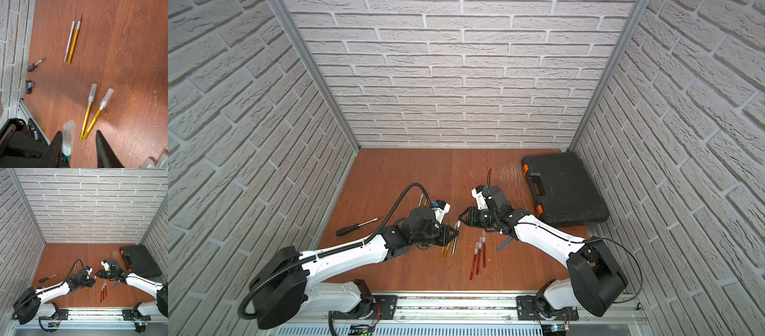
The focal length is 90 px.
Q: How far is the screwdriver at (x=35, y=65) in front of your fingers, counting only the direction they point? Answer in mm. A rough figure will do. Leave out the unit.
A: 387
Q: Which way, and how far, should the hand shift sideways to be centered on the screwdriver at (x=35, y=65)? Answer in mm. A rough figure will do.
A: left: 220
